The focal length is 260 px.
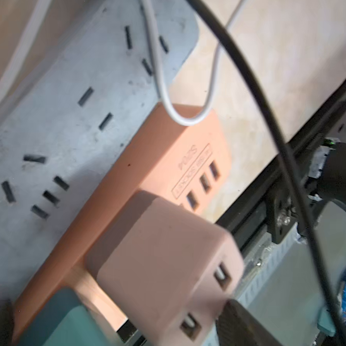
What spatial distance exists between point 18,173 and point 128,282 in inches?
2.08

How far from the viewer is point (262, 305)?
0.359m

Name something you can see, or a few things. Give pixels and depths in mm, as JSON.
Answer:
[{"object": "pink adapter", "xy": [161, 268], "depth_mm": 93}, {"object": "orange power strip", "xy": [174, 148], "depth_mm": 127}, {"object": "grey power strip", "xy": [57, 139], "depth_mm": 84}]

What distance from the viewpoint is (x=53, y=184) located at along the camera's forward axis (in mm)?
86

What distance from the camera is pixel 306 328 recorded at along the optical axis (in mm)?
570

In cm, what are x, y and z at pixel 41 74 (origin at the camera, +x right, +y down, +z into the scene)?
(-4.3, -3.0, 7.7)

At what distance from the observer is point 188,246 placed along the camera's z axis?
95 mm

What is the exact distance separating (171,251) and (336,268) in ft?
2.049

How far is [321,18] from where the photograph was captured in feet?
0.949

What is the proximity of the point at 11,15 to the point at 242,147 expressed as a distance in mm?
193

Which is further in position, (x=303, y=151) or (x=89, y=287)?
(x=303, y=151)

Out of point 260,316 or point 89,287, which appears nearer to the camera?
point 89,287

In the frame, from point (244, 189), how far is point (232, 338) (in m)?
0.179

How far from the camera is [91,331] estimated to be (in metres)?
0.084

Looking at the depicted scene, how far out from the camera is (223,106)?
0.667ft

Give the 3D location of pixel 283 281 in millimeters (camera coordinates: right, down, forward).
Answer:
(140, 135, 394)

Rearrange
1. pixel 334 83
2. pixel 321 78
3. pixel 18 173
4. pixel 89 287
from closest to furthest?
pixel 18 173 < pixel 89 287 < pixel 321 78 < pixel 334 83

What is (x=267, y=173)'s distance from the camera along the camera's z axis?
286 millimetres
